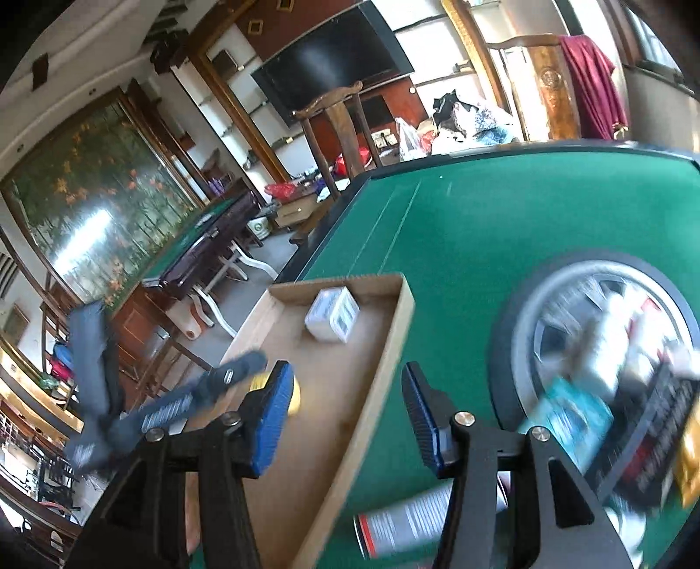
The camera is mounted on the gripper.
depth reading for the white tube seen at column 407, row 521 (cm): 12
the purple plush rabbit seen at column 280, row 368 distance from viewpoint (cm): purple plush rabbit not visible
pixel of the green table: column 481, row 228
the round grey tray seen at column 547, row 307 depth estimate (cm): 19
